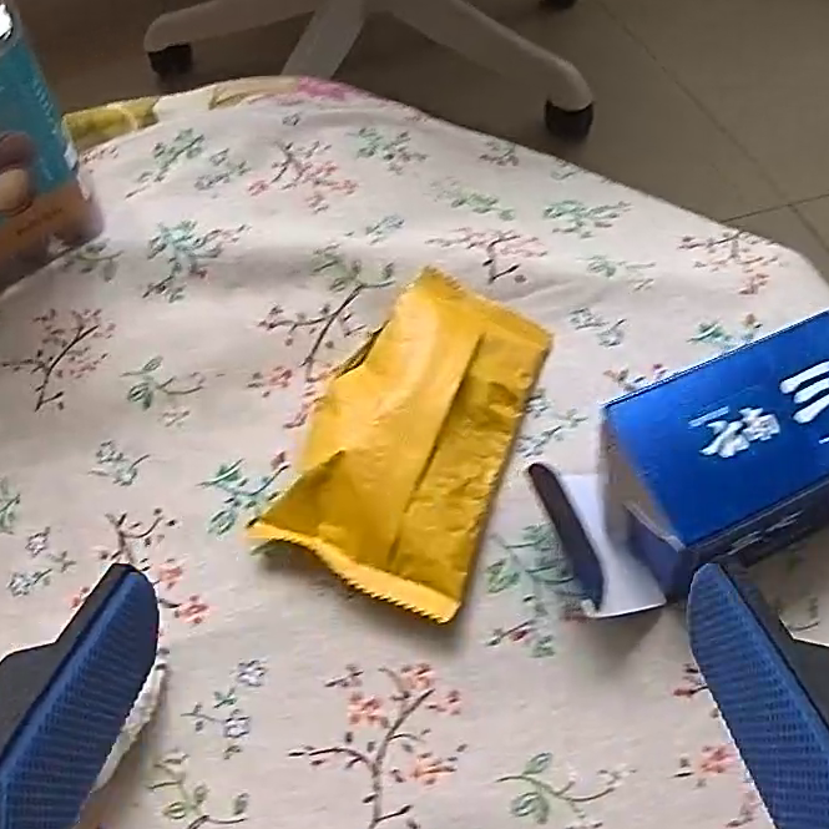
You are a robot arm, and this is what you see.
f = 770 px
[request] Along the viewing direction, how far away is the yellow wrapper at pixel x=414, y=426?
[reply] 0.265 m
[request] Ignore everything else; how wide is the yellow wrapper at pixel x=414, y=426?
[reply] 0.069 m
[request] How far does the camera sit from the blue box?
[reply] 0.229 m
